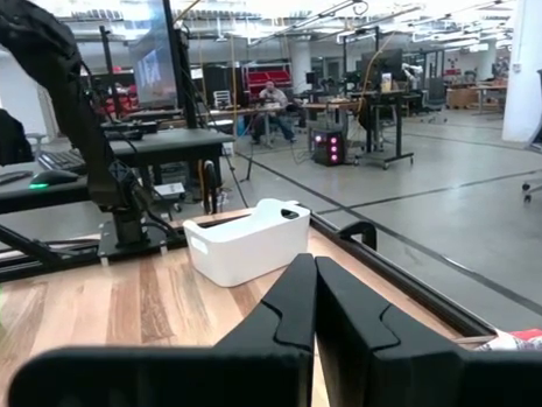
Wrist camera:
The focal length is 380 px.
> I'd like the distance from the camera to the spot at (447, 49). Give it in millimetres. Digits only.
5702
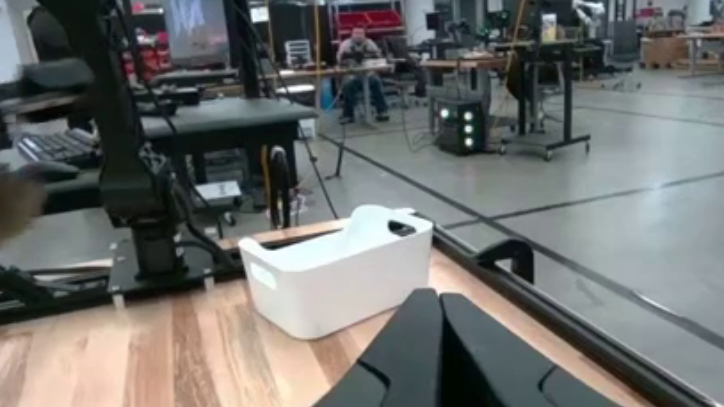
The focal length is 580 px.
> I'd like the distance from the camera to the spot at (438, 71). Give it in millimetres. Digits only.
5710
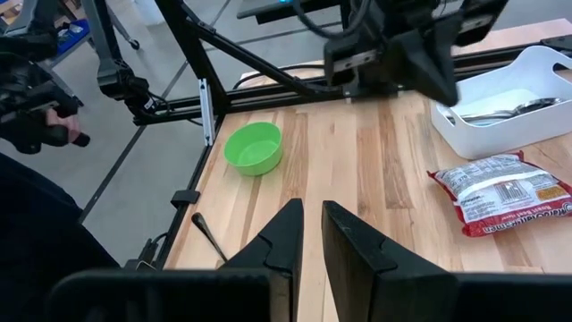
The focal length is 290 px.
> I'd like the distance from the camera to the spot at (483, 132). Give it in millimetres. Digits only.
406
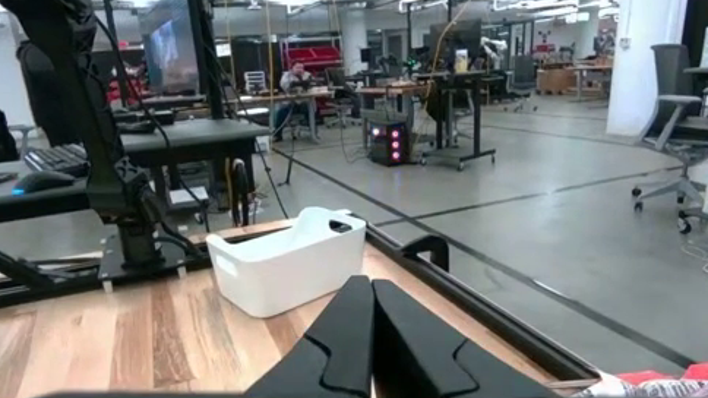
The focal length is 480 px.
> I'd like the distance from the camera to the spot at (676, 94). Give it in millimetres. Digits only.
3284
